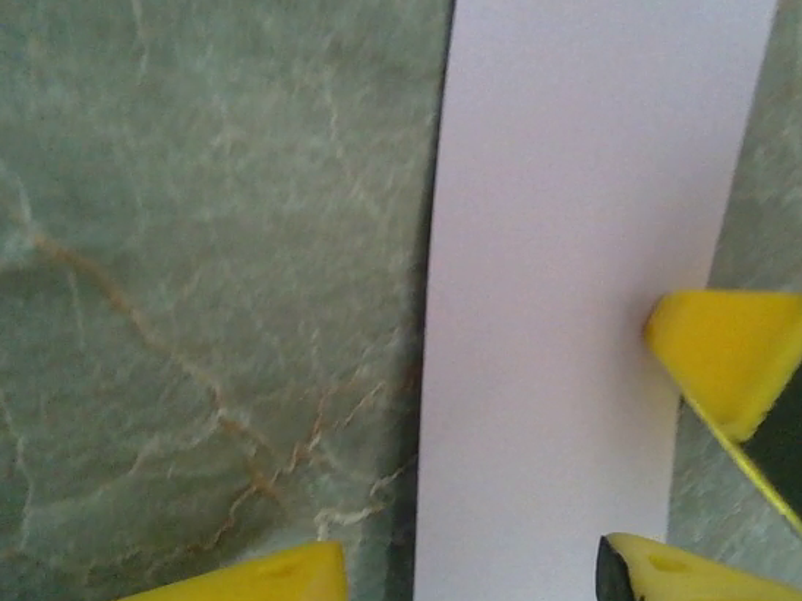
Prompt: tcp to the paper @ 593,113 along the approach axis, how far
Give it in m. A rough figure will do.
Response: 0.08

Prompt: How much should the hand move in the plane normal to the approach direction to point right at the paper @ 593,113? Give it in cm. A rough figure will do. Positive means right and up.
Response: (3, 6)

